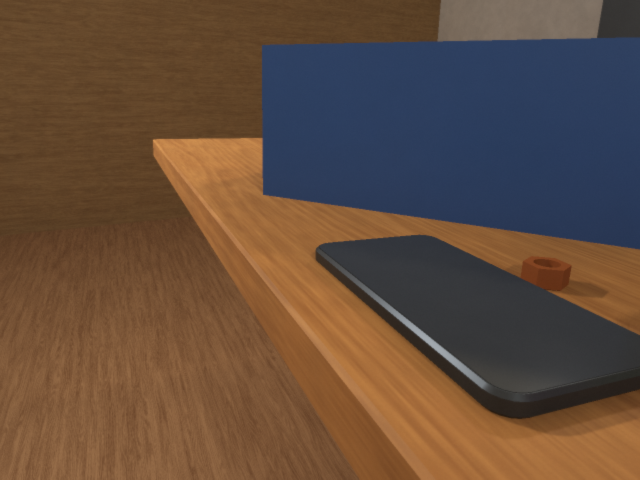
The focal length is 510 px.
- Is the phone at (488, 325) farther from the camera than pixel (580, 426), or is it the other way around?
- The phone at (488, 325)
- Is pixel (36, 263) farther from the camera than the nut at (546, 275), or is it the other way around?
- Pixel (36, 263)
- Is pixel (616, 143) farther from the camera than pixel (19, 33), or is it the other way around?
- Pixel (19, 33)
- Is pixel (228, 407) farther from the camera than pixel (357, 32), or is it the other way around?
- Pixel (357, 32)
